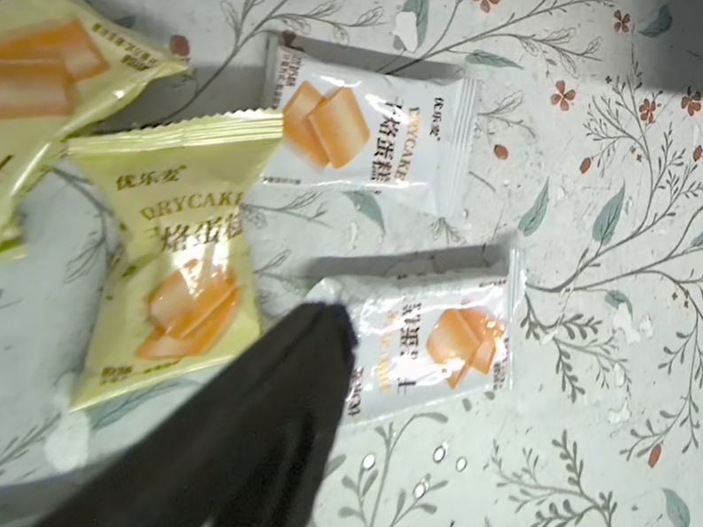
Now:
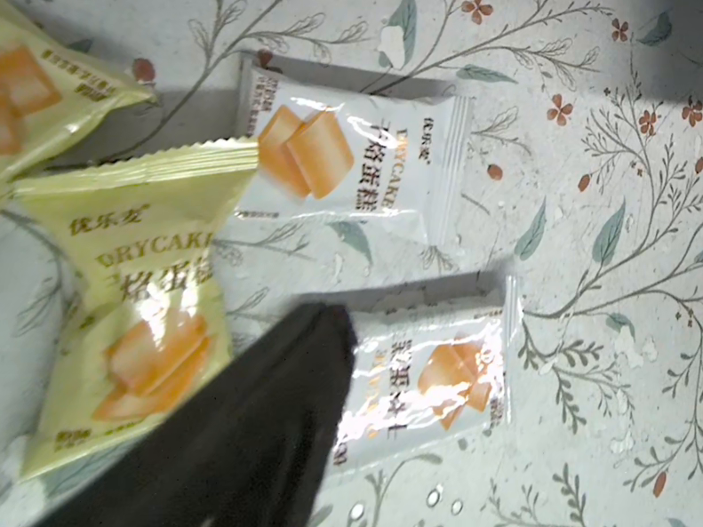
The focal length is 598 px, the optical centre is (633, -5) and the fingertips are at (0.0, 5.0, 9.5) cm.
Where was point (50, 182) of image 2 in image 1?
[98, 142]
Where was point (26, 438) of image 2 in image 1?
[73, 375]
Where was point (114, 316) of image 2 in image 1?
[153, 266]
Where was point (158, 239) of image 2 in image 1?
[194, 196]
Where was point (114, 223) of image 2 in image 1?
[155, 181]
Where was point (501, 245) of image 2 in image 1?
[506, 221]
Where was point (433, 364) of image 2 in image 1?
[440, 327]
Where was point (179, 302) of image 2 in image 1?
[212, 254]
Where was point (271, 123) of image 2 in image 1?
[294, 97]
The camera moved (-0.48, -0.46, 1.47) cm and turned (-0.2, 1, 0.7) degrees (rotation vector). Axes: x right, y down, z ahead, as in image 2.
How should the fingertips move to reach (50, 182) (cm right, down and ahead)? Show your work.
Match in image 1: (98, 142)
Lens distortion: small
With the camera's turn undone = (98, 142) rotated by (0.2, -1, -0.7) degrees = (81, 149)
Parallax in y = 149 - 182 = -33 px
Pixels from centre = 149 - (-5) = 154 px
Depth = (focal length * move down - pixels from centre * move ahead) / parallax = (598 * (-0.46) - 154 * 1.47) / (-33) = (-275.08 - 226.38) / (-33) = -501.46 / (-33) = 15.2 cm
Right of the camera ~ -14.8 cm
Down from the camera ~ 4.5 cm
From the fingertips = (right, down, depth) - fingertips = (-14.8, 4.5, 15.2) - (0.0, 5.0, 9.5) = (-14.8, -0.5, 5.7) cm
If I closed now, would that point be between the fingertips? no
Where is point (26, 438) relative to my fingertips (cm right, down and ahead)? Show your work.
Match in image 1: (73, 375)
Lens distortion: small
With the camera's turn undone = (73, 375) rotated by (0.2, -1, -0.7) degrees = (59, 385)
Parallax in y = 385 - 438 = -53 px
Pixels from centre = 385 - (-5) = 390 px
Depth = (focal length * move down - pixels from centre * move ahead) / parallax = (598 * (-0.46) - 390 * 1.47) / (-53) = (-275.08 - 573.3) / (-53) = -848.38 / (-53) = 16.0 cm
Right of the camera ~ -16.3 cm
Down from the camera ~ 11.2 cm
From the fingertips = (right, down, depth) - fingertips = (-16.3, 11.2, 16.0) - (0.0, 5.0, 9.5) = (-16.3, 6.2, 6.5) cm
If I closed now, would that point be between the fingertips? no
